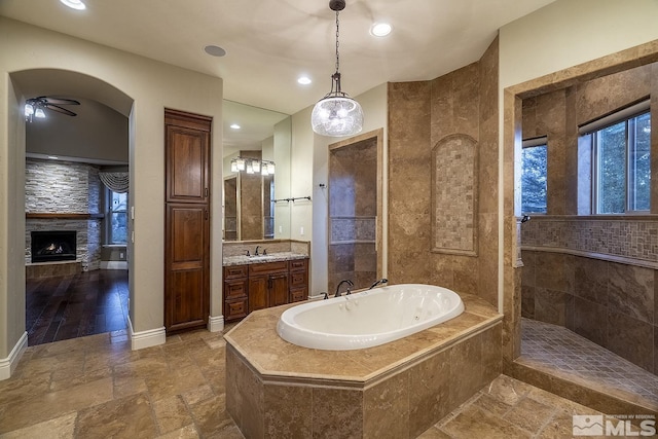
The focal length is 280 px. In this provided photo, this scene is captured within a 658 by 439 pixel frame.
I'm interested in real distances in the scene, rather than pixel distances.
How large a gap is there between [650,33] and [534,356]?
2.55m

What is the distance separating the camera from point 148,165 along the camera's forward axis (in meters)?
2.98

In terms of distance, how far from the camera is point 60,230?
269 inches

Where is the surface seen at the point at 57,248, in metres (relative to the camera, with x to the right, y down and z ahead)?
(-6.51, 0.69, 6.81)

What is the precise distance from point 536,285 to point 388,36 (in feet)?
11.1

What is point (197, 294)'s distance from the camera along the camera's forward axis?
11.0 feet

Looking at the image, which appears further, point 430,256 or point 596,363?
point 430,256

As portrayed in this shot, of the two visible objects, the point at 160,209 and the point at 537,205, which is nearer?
the point at 160,209

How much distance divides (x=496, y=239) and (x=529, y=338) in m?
1.26

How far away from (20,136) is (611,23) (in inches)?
192

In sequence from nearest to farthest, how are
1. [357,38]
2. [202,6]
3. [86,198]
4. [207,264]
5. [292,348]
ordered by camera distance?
[292,348] < [202,6] < [357,38] < [207,264] < [86,198]

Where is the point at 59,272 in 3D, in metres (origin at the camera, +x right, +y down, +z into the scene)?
(-6.34, 1.26, 6.69)

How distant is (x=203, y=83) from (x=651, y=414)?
4773 millimetres

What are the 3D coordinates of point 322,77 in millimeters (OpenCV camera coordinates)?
(-80, -1703, 3416)

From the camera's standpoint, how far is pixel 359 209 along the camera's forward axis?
4777 millimetres

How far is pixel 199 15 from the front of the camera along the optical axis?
2342mm

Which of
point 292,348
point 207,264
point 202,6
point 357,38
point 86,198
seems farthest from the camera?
point 86,198

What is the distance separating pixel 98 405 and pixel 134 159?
2181 mm

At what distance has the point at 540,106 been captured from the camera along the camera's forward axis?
3566mm

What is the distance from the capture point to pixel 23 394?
218 cm

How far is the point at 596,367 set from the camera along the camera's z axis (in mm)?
2400

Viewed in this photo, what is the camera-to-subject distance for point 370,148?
15.0 feet

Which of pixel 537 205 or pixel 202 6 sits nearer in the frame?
pixel 202 6
